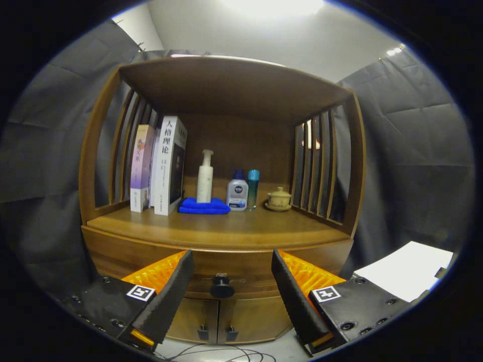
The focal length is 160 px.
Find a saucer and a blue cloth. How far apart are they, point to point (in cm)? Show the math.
Saucer: pixel (270, 206), depth ≈ 52.7 cm
Blue cloth: pixel (214, 207), depth ≈ 42.8 cm
Gap in the image plane ≈ 16.8 cm
Depth gap = 52.7 - 42.8 = 9.9 cm
Straight-line distance = √(gap in the image plane² + depth gap²) = √(16.8² + 9.9²) = 19.5 cm
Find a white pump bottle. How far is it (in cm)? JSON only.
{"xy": [205, 171], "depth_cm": 47.5}
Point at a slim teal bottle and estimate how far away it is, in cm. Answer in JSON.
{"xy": [254, 174], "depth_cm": 50.4}
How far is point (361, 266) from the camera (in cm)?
71.2
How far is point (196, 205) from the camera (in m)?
0.412
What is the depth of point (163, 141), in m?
0.349
